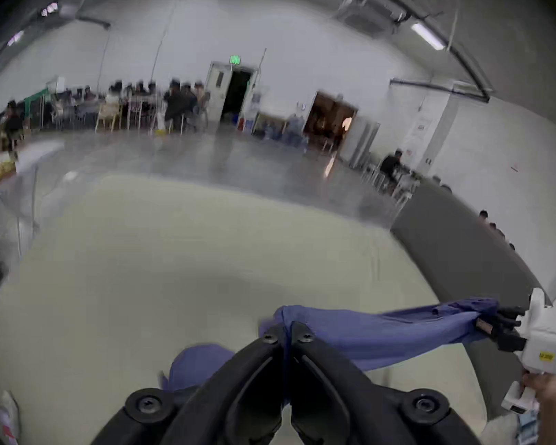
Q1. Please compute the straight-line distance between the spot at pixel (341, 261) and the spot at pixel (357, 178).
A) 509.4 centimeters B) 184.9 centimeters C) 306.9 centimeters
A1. A) 509.4 centimeters

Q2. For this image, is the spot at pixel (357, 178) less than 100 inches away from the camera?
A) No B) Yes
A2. A) No

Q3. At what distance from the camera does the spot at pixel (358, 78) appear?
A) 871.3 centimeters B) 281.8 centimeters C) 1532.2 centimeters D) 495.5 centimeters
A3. D) 495.5 centimeters

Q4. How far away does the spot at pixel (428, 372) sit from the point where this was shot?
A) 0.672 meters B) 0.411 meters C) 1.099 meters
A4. B) 0.411 meters

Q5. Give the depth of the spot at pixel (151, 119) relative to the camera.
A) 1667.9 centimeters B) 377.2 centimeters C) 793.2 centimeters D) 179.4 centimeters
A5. B) 377.2 centimeters

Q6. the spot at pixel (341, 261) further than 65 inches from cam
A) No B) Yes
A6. A) No

